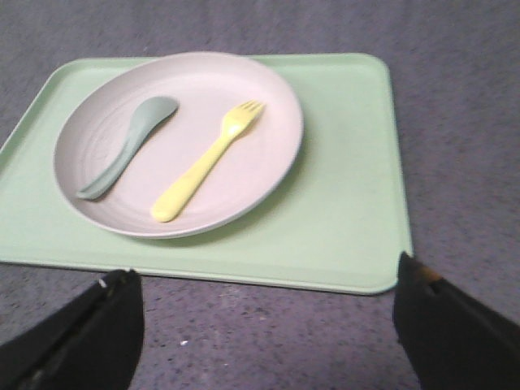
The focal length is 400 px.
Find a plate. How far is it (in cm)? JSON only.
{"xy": [208, 81], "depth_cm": 42.4}
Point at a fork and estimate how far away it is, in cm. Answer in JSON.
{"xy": [240, 117], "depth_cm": 38.0}
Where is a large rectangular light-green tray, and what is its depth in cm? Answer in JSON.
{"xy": [331, 231], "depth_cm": 31.1}
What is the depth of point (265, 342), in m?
0.269
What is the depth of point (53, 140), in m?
0.414
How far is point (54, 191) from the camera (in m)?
0.372
